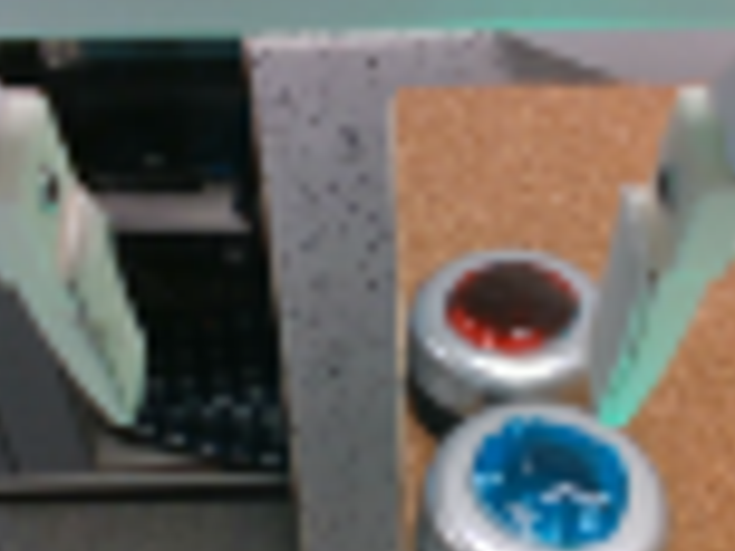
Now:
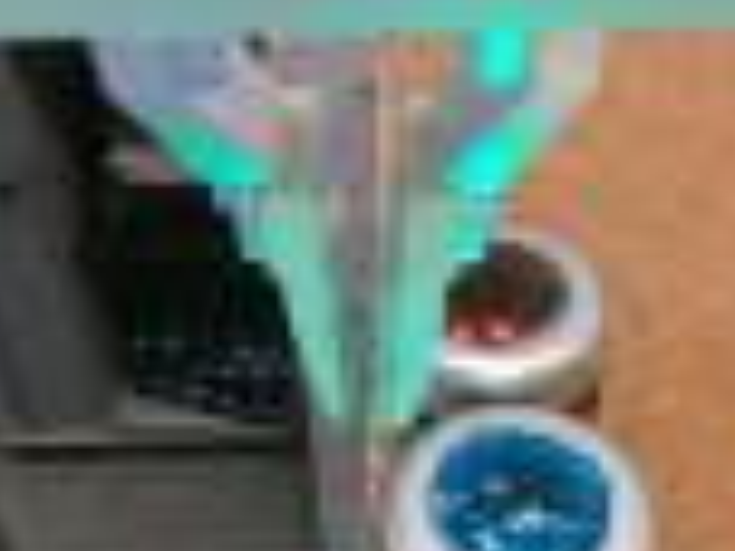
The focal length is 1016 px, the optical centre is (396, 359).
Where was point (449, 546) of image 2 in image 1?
[489, 517]
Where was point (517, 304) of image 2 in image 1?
[534, 314]
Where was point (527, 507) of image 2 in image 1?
[555, 484]
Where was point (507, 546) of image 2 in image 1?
[540, 517]
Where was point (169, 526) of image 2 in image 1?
out of view
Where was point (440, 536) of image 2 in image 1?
[480, 510]
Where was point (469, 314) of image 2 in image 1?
[493, 324]
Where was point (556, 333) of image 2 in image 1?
[570, 340]
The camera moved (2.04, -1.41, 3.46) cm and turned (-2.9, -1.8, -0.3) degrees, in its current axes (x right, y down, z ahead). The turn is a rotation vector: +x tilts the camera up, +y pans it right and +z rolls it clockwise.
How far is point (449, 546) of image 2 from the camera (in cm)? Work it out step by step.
In image 1: (489, 517)
Lens distortion: small
Without the rotation = (489, 517) rotated by (2.9, 1.8, 0.3) degrees = (520, 466)
Disparity in y = 466 - 546 = -80 px
Pixels from centre = 466 - 359 = 107 px
Depth = (focal length × move down - pixels from centre × move ahead) / disparity = (1016 × (-1.41) - 107 × 3.46) / (-80) = (-1432.56 - 370.22) / (-80) = -1802.78 / (-80) = 22.5 cm
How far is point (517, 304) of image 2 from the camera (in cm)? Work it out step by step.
In image 1: (534, 314)
Lens distortion: small
Without the rotation = (534, 314) rotated by (2.9, 1.8, 0.3) degrees = (568, 263)
Disparity in x = 568 - 517 = 51 px
Pixels from centre = 568 - 396 = 172 px
Depth = (focal length × move right - pixels from centre × move ahead) / disparity = (1016 × 2.04 - 172 × 3.46) / 51 = (2072.64 - 595.12) / 51 = 1477.52 / 51 = 29.0 cm
